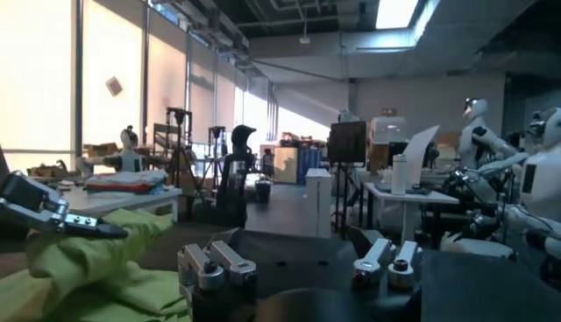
Q1. i need the depth for the spot at pixel (139, 174)
Give it in metres. Just the number.
A1. 1.30

Q2. From the camera, how far is the spot at pixel (99, 17)? Give it in metres. Just the number.
A2. 4.08

Q3. Which of the spot at pixel (485, 45) and the spot at pixel (406, 84) is at the front, depth-wise?
A3. spot at pixel (485, 45)

Q4. I'm trying to figure out if the spot at pixel (250, 31) or the spot at pixel (265, 252) is closer to the camera. Which?
A4. spot at pixel (265, 252)

Q5. Estimate how far from the lens the spot at pixel (73, 135) is. Give it in metres. Just the number.
A5. 3.81

Q6. What is the direct line distance between the spot at pixel (265, 252) and the spot at pixel (406, 84)? Give it in metres. Just the number.
A6. 7.89

